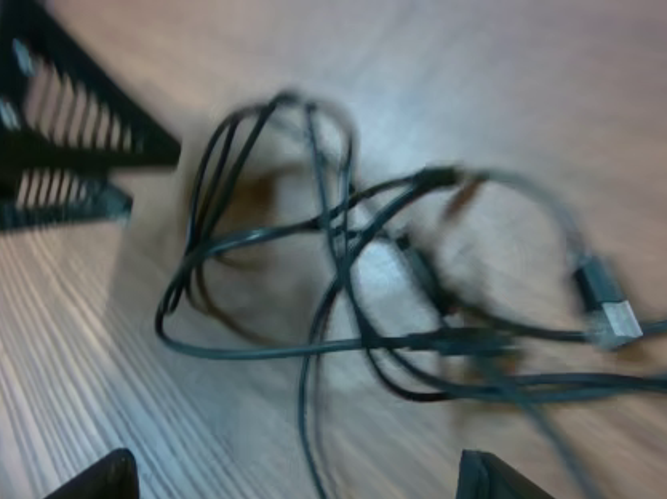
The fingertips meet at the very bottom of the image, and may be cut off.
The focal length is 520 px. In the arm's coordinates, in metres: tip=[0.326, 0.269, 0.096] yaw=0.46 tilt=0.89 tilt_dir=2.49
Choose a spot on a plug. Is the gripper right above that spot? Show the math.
Plug: at (615, 327)
Going straight down, the gripper lands at: (452, 476)
Gap right in the picture ≈ 0.058 m
Gap up in the picture ≈ 0.046 m
Picture right, in the arm's axes = (cos(yaw), sin(yaw)) = (cos(0.46), sin(0.46)) = (0.896, 0.444)
Picture up, in the arm's axes = (-sin(yaw), cos(yaw)) = (-0.444, 0.896)
Move = gap right × picture right + gap up × picture up = 0.058 × (0.896, 0.444) + 0.046 × (-0.444, 0.896) = (0.032, 0.067) m
Target = tip + move = (0.326, 0.269) + (0.032, 0.067) = (0.358, 0.336) m
Distance to move = √(0.032² + 0.067²) = 0.074 m
Lined up (within 0.02 m)? 0.074 ≥ 0.02, so no
